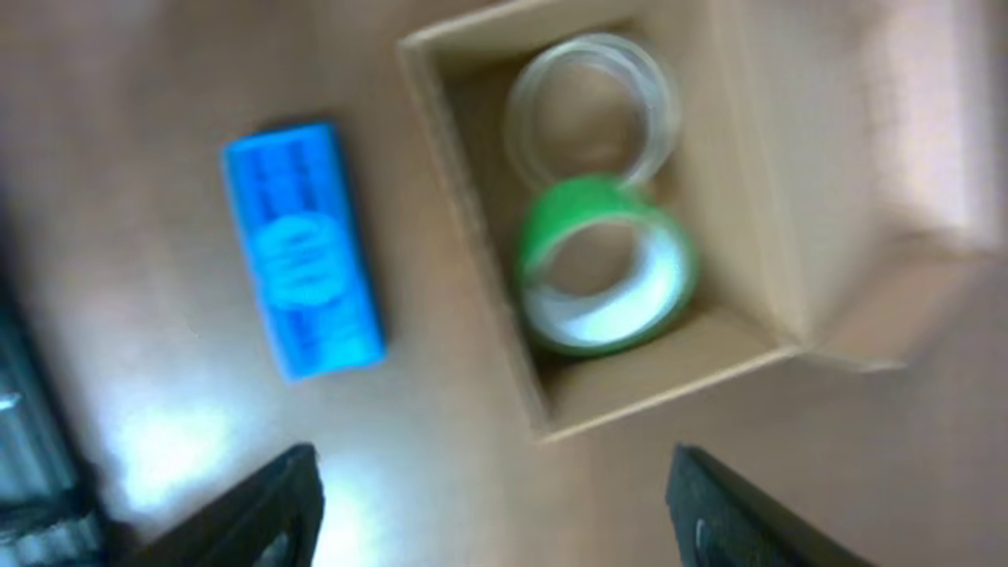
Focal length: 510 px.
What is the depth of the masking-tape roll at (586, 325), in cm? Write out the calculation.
Real span ≈ 10.7 cm
Opposite edges: (595, 177), (617, 351)
Span in the image = sqrt((617 - 595)^2 + (351 - 177)^2) = 175 px
Depth = focal length * real span / span in the image = 510 * 10.7 / 175 = 31.2 cm
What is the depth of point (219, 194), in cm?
30.9
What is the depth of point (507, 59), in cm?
30.3
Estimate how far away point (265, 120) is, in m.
0.302
